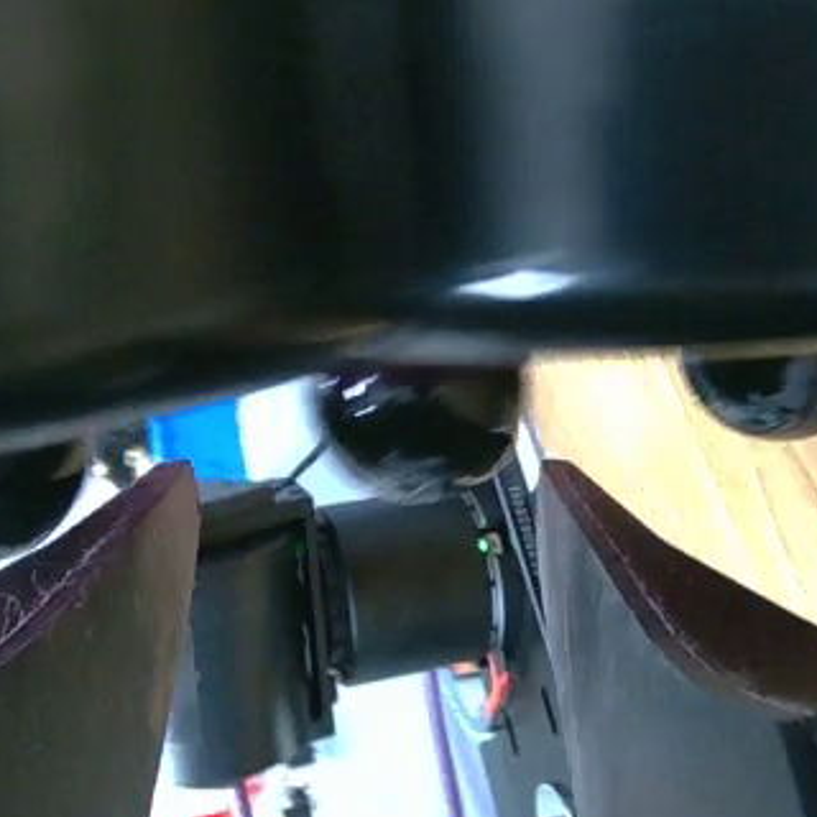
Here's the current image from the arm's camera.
[request] Are my finger tips less than 30 mm off from the dark knob at pixel [412, 427]? (Y/N)
[reply] Y
